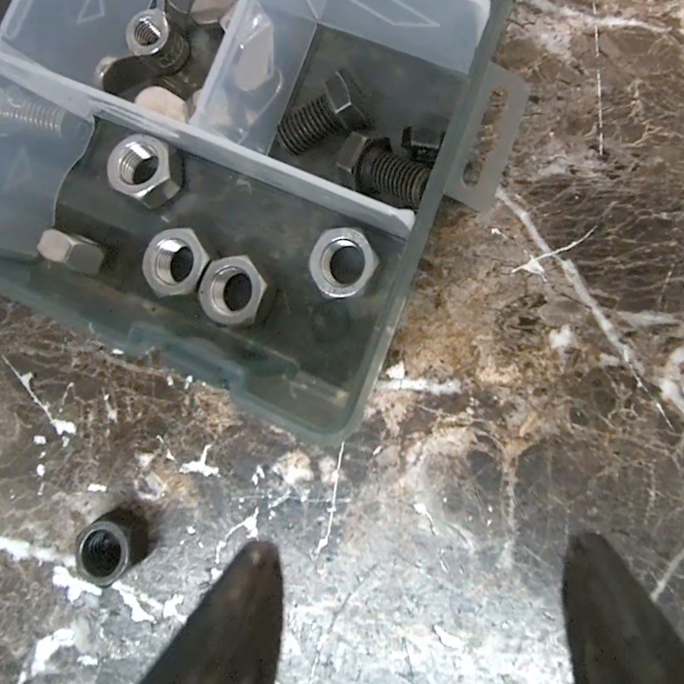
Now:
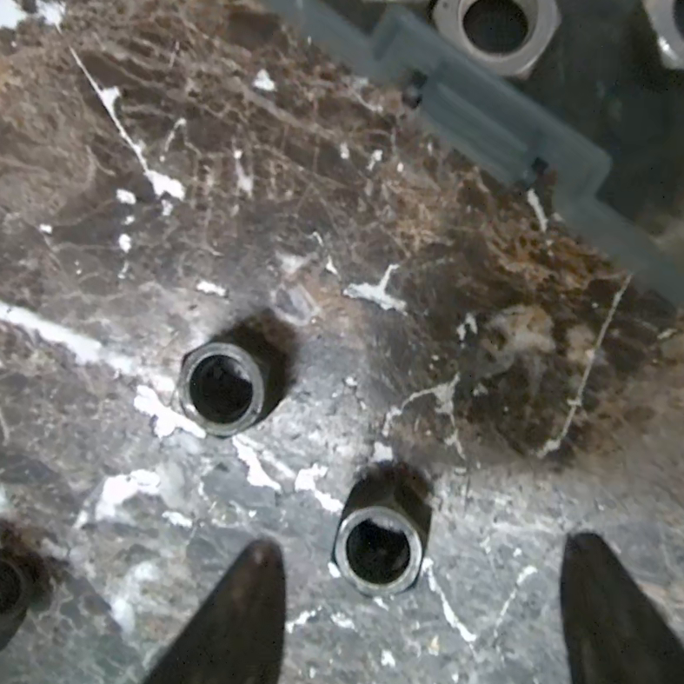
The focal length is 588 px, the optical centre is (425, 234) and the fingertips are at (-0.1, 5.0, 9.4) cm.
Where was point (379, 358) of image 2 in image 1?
[206, 510]
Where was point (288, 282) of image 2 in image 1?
[144, 472]
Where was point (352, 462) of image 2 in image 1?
[198, 587]
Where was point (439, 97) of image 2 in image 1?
[168, 359]
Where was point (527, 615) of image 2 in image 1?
[328, 673]
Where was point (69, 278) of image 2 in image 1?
[6, 502]
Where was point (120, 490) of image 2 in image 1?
[47, 648]
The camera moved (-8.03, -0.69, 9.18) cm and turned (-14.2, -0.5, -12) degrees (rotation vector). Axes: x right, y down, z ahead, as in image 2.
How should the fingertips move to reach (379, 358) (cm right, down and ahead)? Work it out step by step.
Same point in image 1: (206, 510)
Lens distortion: small
Without the rotation = (206, 510) rotated by (14.2, 0.5, 12) degrees = (193, 302)
Parallax in x = 193 − 379 = -186 px
Pixels from centre = 193 − 425 = -232 px
Depth = (focal length × move right − pixels from centre × move ahead) / parallax = (588 × (-8.03) − (-232) × 9.18) / (-186) = (-4721.64 − (-2129.76)) / (-186) = -2591.88 / (-186) = 13.9 cm
Right of the camera ≈ -1.1 cm
Down from the camera ≈ 2.7 cm
From the fingertips = (right, down, depth) − fingertips = (-1.1, 2.7, 13.9) − (-0.1, 5.0, 9.4) = (-1.0, -2.3, 4.5) cm
Between the fingers? no
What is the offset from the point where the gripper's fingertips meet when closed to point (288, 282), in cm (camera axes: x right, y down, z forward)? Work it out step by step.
Same point in image 1: (144, 472)
Lens distortion: small
Without the rotation = (144, 472) rotated by (14.2, 0.5, 12) degrees = (139, 257)
Parallax in x = 139 − 288 = -149 px
Pixels from centre = 139 − 425 = -286 px
Depth = (focal length × move right − pixels from centre × move ahead) / parallax = (588 × (-8.03) − (-286) × 9.18) / (-149) = (-4721.64 − (-2625.48)) / (-149) = -2096.16 / (-149) = 14.1 cm
Right of the camera = (x − centre x) × depth / focal length = (288 − 425) × 14.1 / 588 = -3.3 cm
Down from the camera = (y − centre y) × depth / focal length = (282 − 234) × 14.1 / 588 = 1.2 cm
From the fingertips = (right, down, depth) − fingertips = (-3.3, 1.2, 14.1) − (-0.1, 5.0, 9.4) = (-3.2, -3.8, 4.7) cm
Between the fingers? no
